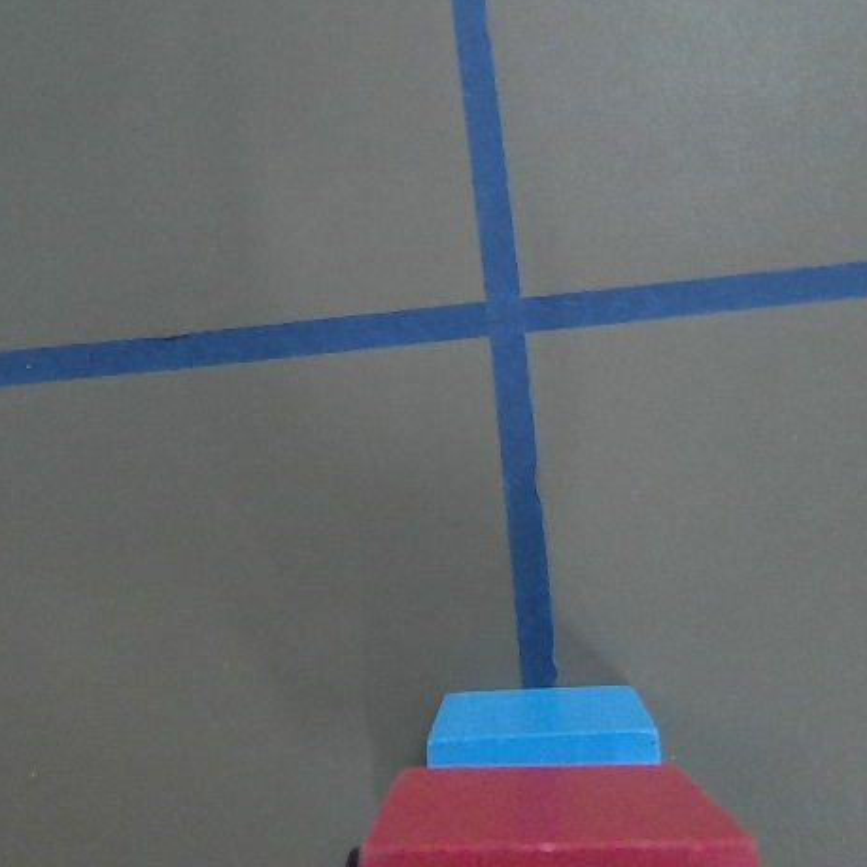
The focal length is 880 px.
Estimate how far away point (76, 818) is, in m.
0.239
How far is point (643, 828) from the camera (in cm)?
13.0
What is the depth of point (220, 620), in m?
0.241
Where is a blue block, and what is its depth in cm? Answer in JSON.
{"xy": [544, 726], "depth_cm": 19.3}
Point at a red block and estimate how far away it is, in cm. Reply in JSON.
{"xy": [507, 815], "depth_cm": 13.6}
